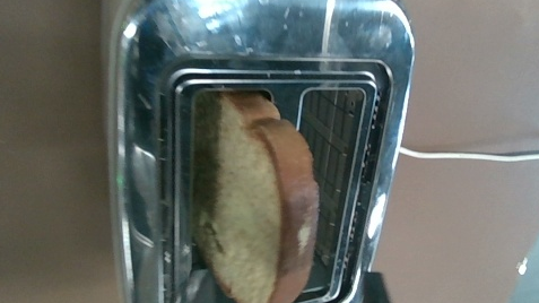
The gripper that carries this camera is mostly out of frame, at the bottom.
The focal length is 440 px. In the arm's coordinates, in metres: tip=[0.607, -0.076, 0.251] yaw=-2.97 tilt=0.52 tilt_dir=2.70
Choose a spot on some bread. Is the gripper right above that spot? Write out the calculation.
Bread: at (254, 184)
Spot straight below the gripper: (263, 249)
Gap right in the picture ≈ 0.002 m
Gap up in the picture ≈ 0.025 m
Picture right, in the arm's axes = (cos(yaw), sin(yaw)) = (cos(-2.97), sin(-2.97)) = (-0.985, -0.171)
Picture up, in the arm's axes = (-sin(yaw), cos(yaw)) = (0.171, -0.985)
Move = gap right × picture right + gap up × picture up = 0.002 × (-0.985, -0.171) + 0.025 × (0.171, -0.985) = (0.002, -0.025) m
Target = tip + move = (0.607, -0.076) + (0.002, -0.025) = (0.609, -0.101) m
Length of the move = √(0.002² + (-0.025)²) = 0.025 m
Lined up (within 0.02 m)? 0.025 ≥ 0.02, so no
